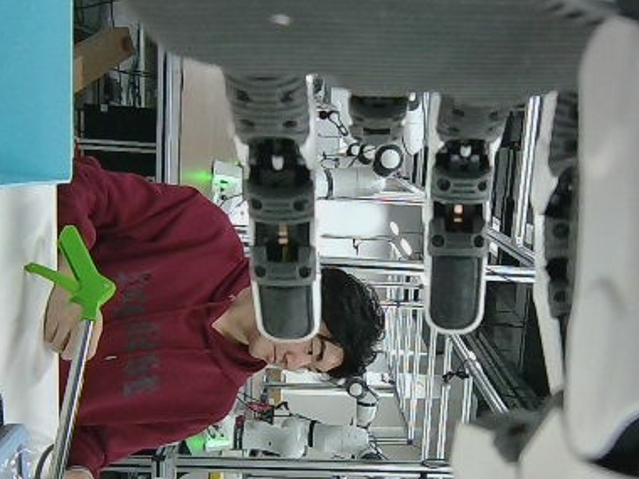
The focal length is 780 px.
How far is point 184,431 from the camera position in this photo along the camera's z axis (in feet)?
5.22

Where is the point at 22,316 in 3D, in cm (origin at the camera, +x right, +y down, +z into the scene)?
(-42.0, 11.1, 114.1)

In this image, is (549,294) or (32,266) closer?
(549,294)

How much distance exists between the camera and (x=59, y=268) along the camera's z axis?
1269 mm

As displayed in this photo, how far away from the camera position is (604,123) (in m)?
0.09

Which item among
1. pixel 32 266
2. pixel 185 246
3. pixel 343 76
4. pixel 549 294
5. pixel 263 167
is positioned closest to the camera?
pixel 343 76

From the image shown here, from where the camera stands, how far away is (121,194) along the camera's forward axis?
149.2 cm

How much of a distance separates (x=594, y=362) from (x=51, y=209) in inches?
48.64

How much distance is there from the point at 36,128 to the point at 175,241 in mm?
615

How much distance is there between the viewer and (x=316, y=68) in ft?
0.35

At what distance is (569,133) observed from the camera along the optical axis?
148 mm

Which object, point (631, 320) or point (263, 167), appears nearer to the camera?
point (631, 320)

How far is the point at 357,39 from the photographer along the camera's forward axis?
0.10m

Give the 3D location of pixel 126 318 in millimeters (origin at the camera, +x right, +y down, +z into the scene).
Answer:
(-368, 153, 1525)

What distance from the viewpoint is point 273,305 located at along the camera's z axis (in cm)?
20.9

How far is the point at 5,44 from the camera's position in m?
0.91

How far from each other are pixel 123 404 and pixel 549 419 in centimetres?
149.8

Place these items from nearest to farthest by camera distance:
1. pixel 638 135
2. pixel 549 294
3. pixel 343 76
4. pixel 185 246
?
1. pixel 638 135
2. pixel 343 76
3. pixel 549 294
4. pixel 185 246

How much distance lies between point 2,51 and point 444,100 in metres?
0.84

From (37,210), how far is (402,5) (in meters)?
1.17

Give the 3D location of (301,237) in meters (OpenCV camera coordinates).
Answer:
(-0.004, 0.000, 0.199)

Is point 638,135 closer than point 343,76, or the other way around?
point 638,135
